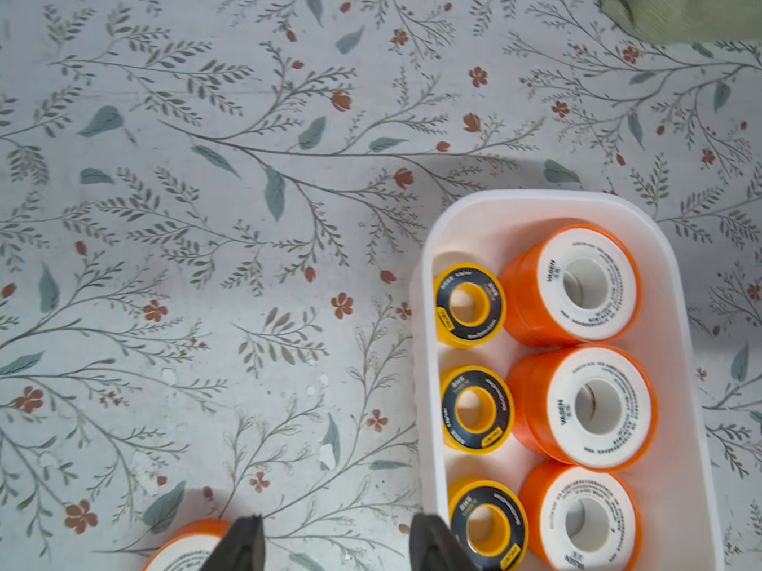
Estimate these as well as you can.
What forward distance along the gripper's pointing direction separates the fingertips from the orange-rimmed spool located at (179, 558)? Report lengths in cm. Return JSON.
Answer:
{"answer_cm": 7.4}
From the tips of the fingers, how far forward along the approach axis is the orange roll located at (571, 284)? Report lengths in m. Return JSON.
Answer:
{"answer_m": 0.172}
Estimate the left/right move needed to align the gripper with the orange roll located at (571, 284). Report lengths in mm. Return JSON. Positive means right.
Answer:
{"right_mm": 148}
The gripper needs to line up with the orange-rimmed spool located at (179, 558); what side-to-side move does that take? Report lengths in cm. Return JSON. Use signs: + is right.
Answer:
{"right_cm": -9.6}
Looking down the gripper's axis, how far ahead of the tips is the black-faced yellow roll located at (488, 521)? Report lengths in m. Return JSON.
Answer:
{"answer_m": 0.105}
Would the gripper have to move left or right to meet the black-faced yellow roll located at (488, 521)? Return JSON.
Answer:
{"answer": "right"}
